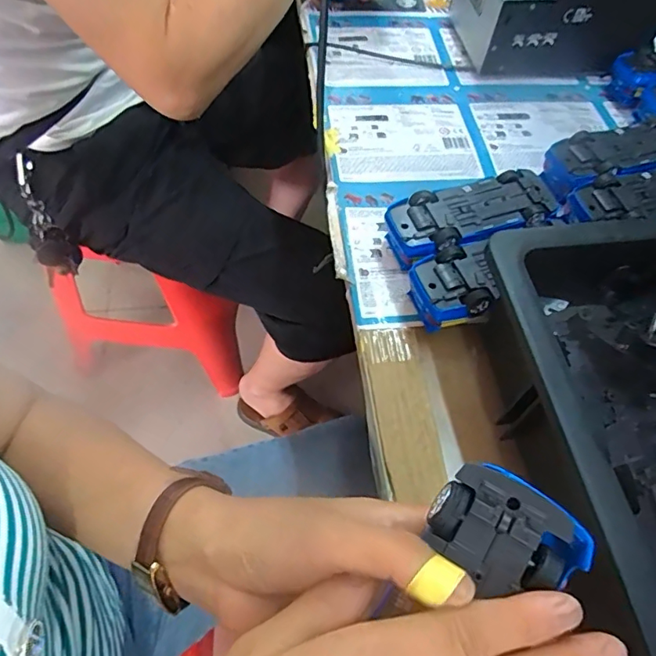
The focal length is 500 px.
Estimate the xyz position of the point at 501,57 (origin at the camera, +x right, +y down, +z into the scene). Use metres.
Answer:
(0.183, -0.286, 0.532)

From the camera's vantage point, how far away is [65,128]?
0.602 metres

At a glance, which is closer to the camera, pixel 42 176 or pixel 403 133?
pixel 403 133

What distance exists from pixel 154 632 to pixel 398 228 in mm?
415

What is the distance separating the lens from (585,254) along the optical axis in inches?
11.99

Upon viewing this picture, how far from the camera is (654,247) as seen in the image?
1.007ft

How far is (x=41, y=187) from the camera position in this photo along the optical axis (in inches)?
24.17

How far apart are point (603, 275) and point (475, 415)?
0.120 metres

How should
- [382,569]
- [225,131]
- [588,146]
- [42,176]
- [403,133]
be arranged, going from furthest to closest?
[225,131], [42,176], [403,133], [588,146], [382,569]

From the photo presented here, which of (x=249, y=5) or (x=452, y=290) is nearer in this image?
(x=452, y=290)

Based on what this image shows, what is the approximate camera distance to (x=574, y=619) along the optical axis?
0.173 metres

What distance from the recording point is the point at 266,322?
2.439ft

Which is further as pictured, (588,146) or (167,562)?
(588,146)

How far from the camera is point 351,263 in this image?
0.405m

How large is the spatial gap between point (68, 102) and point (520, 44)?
50.5cm

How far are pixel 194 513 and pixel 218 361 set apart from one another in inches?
31.07

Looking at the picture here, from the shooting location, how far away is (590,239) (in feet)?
0.986

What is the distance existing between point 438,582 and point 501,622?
24mm

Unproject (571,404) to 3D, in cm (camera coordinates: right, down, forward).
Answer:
(12.1, 3.8, 25.1)

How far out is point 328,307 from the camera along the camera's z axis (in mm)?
637

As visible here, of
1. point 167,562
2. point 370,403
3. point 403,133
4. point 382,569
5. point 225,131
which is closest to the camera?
point 382,569

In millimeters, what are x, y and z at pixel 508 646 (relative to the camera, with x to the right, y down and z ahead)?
(60, 106, 168)

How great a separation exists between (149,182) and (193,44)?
0.224 meters
